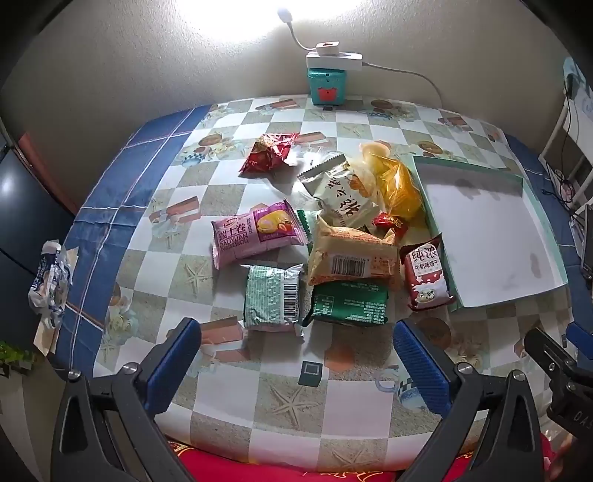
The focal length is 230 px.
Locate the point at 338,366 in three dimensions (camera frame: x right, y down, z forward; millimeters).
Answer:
(42, 108, 200)

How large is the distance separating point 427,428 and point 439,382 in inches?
7.10

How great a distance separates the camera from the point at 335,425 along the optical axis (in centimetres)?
17.1

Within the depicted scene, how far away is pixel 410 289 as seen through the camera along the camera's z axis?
0.695 feet

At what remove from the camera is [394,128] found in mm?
375

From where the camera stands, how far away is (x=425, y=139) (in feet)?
1.171

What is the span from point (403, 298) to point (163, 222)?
1.139 feet

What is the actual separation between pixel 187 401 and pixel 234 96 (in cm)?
64.8

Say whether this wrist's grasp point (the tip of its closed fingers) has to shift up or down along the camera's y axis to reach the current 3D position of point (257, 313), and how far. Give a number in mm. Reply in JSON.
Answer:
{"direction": "down", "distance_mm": 21}

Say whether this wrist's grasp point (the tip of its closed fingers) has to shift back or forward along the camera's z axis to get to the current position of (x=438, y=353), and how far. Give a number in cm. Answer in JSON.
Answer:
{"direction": "back", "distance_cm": 5.7}

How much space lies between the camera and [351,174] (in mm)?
244

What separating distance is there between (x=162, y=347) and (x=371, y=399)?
0.193m

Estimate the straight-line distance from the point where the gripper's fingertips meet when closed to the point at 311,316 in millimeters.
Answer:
83

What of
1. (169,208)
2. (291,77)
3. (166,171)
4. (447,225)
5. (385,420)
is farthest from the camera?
(291,77)

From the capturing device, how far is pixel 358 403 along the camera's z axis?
0.587 feet

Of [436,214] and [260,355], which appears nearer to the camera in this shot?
[260,355]

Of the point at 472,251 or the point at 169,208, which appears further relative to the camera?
the point at 169,208

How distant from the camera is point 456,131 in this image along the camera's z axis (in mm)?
373

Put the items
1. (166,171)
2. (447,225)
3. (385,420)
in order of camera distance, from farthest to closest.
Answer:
(166,171) → (447,225) → (385,420)

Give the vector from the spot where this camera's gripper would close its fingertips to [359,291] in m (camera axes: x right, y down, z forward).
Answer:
(0.061, 0.000, 0.081)

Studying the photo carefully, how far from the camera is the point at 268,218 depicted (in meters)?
0.246

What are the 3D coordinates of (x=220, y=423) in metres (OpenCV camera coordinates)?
(-0.077, 0.171, 0.176)

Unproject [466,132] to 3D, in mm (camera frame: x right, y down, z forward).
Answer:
(413, -296, 372)

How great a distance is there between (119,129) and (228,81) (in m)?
0.466

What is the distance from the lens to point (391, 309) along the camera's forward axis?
0.224 metres

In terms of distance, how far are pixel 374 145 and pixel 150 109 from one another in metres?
0.670

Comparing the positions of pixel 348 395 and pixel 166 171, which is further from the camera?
pixel 166 171
